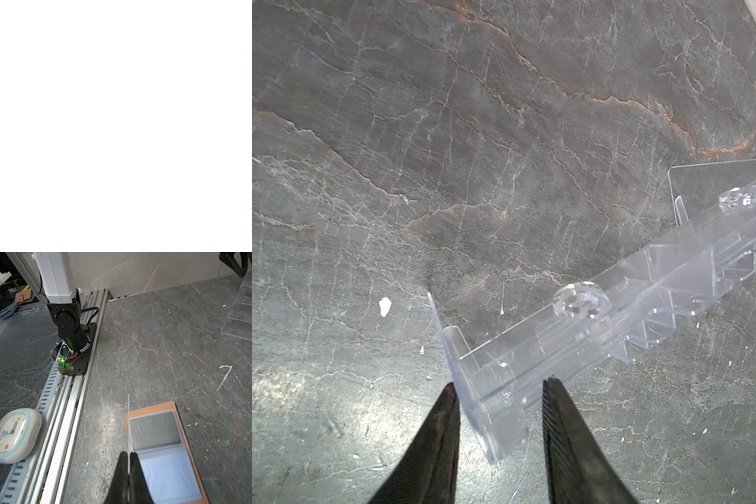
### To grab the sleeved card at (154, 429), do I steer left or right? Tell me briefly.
It's right for the sleeved card at (154, 429).

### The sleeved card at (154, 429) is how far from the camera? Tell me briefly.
It's about 26.2 cm away.

